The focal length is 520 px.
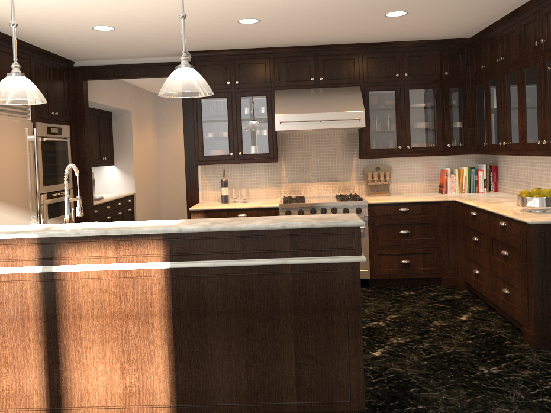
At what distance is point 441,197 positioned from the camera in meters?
5.48

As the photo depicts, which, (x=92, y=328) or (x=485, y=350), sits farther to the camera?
(x=485, y=350)

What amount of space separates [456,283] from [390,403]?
8.78 ft

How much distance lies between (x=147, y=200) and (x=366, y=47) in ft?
15.7

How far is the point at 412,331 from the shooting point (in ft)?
13.8

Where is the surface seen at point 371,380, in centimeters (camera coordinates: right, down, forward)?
(60, 109, 340)

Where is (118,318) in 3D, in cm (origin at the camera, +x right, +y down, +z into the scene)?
(-83, 59, 283)

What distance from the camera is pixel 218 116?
5.67 metres

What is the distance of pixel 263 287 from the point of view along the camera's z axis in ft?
9.13

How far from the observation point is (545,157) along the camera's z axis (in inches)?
184

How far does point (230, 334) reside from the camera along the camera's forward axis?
281 centimetres

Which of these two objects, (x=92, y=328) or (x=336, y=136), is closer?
(x=92, y=328)

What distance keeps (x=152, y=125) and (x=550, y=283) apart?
711cm

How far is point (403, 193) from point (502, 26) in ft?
6.85

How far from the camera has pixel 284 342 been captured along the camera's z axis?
281 centimetres

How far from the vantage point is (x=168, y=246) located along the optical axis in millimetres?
2776

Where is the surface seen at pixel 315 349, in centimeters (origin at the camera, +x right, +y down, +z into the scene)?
(21, 75, 281)

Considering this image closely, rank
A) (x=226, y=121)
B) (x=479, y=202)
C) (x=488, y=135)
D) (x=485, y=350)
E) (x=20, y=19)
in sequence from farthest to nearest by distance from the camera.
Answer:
1. (x=226, y=121)
2. (x=488, y=135)
3. (x=479, y=202)
4. (x=20, y=19)
5. (x=485, y=350)

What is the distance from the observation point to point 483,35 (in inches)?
203

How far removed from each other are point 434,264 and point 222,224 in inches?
132

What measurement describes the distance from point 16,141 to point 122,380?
2.84 metres

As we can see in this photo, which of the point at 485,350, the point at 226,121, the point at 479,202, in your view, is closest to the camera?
the point at 485,350

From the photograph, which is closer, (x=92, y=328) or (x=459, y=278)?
(x=92, y=328)
